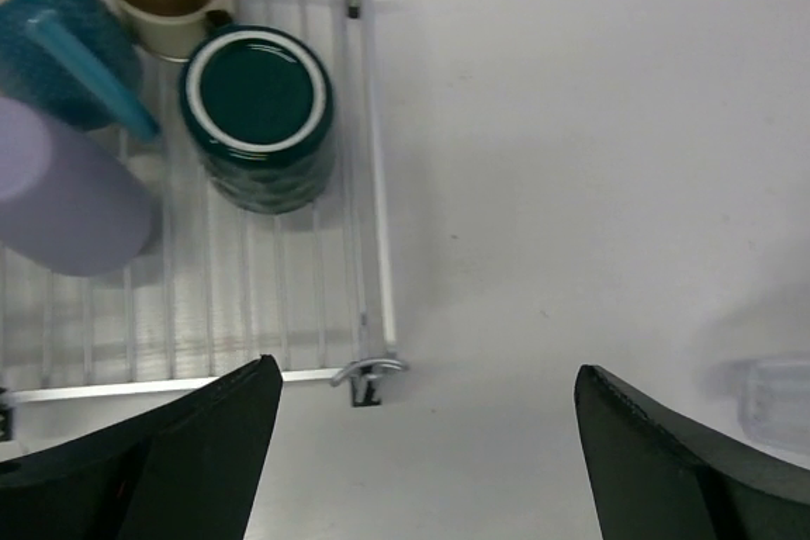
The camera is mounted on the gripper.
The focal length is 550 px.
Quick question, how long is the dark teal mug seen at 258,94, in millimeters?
112 millimeters.

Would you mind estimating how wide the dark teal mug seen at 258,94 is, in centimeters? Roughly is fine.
8 centimeters.

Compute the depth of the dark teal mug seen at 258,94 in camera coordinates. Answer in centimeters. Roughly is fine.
29 centimeters.

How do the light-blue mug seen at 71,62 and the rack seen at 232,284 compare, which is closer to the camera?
The light-blue mug.

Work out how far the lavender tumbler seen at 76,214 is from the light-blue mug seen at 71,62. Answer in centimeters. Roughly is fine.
8 centimeters.

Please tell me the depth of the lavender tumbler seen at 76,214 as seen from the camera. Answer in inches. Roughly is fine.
11 inches.

